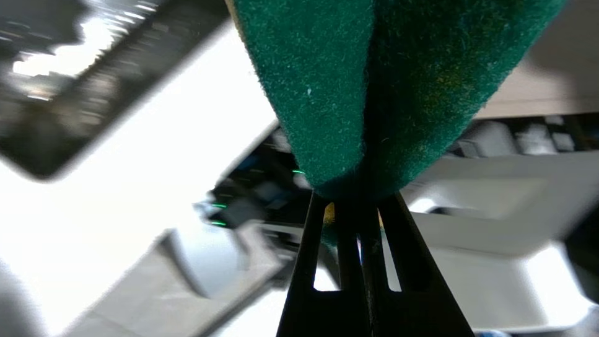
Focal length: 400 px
> I need to know: is the spot at (6, 205) nearer the camera than the spot at (189, 183) is?
A) Yes
B) No
A
> I want the depth gap: how far behind the spot at (537, 286) is the spot at (221, 128)?
A) 14.0 cm
B) 26.2 cm
A
> How far is the spot at (560, 272) from where the picture was taken?
A) 6.0 cm
B) 25.0 cm
C) 15.6 cm
D) 9.7 cm
B
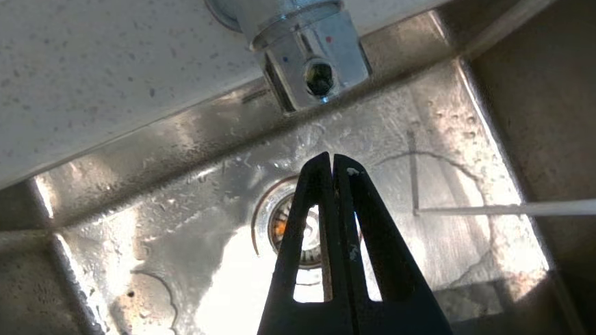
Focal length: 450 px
> How far is the spot at (206, 145) from where the picture was taken?
A) 38.6 cm
B) 88.6 cm
C) 25.5 cm
D) 58.5 cm
A
